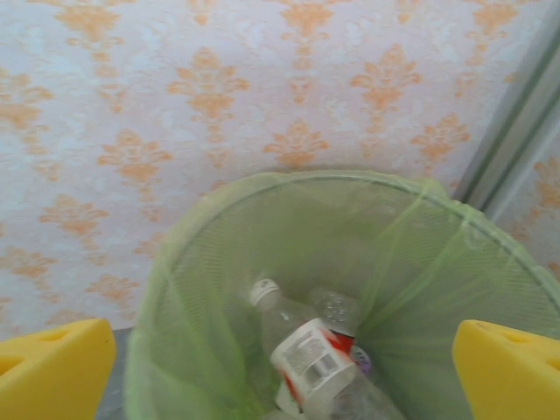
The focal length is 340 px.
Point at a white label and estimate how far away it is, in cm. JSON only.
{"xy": [310, 356], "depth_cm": 27.7}
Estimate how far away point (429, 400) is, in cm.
32.4
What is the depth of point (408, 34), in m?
0.25
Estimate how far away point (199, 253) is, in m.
0.25
